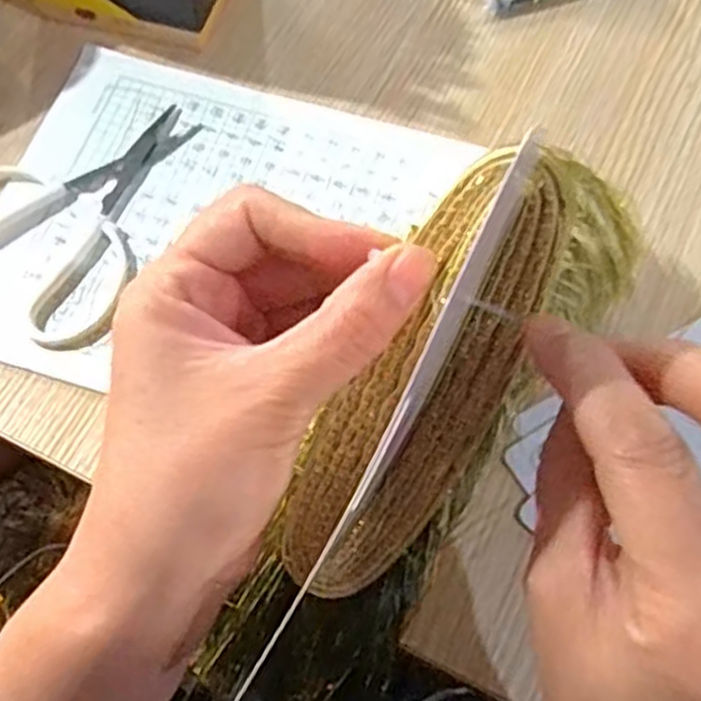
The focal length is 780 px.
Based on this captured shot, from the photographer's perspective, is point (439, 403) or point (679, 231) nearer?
point (439, 403)

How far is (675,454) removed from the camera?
172 mm

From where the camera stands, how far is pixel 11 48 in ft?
1.416

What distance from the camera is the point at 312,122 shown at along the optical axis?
42.0 cm

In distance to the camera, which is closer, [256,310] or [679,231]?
[256,310]

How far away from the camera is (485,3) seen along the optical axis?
456 millimetres

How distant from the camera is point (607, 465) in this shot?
176mm

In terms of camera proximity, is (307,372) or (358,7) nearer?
(307,372)

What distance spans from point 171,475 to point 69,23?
0.336 metres

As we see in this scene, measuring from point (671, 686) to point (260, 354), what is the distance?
0.125m

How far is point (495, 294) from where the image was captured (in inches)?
8.50

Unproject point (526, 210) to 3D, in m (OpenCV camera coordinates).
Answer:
(0.047, -0.037, 0.208)

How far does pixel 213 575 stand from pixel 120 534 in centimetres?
2.9

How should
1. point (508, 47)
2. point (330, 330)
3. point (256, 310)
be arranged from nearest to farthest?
point (330, 330)
point (256, 310)
point (508, 47)

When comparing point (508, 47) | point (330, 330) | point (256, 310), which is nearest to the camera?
point (330, 330)

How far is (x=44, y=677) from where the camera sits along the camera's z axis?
0.221m

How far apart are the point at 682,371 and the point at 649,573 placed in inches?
1.86

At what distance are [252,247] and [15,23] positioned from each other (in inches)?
12.14

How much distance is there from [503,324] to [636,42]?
1.020 ft

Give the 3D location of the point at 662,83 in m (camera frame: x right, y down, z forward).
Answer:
(0.175, -0.150, 0.436)

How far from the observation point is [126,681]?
231 millimetres

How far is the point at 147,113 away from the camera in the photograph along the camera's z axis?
16.43 inches

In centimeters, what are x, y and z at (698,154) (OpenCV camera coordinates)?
(18.7, -10.5, 41.8)
